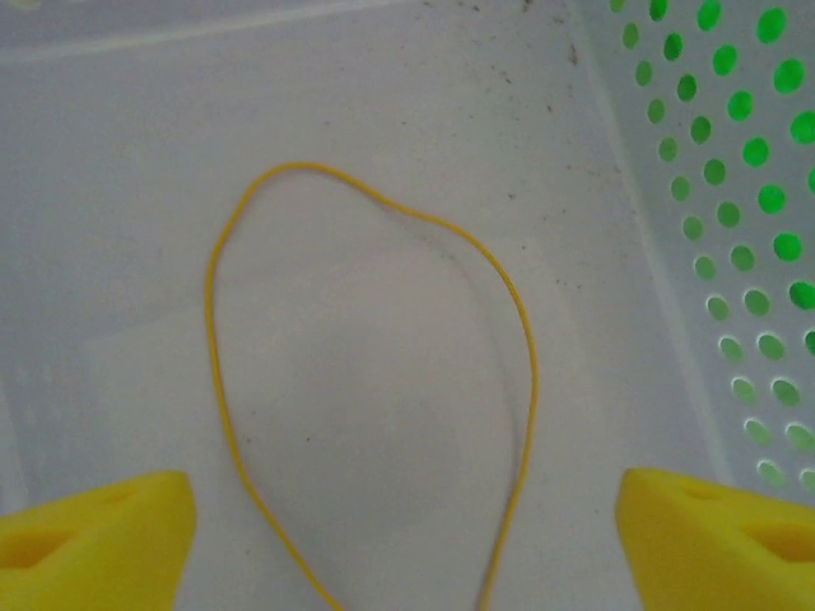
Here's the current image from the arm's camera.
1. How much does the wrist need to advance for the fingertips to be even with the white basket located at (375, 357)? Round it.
Approximately 8 centimetres
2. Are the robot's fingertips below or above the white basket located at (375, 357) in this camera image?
Below
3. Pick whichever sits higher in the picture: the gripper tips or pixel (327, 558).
The gripper tips
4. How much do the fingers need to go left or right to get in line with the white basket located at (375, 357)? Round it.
Left 1 centimetre
